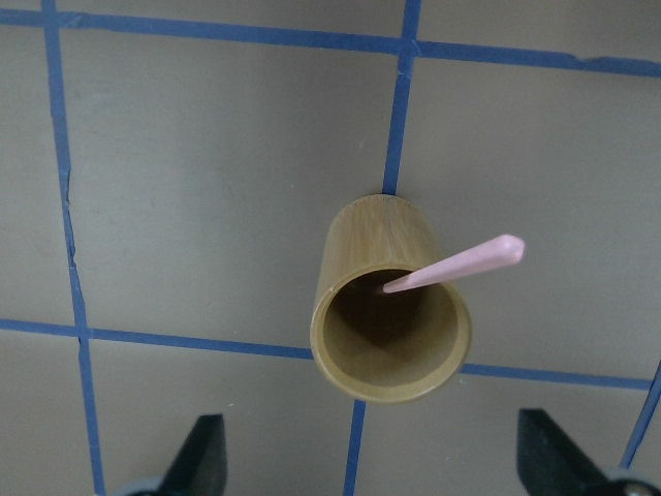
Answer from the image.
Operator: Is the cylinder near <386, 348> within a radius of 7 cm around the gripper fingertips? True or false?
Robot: false
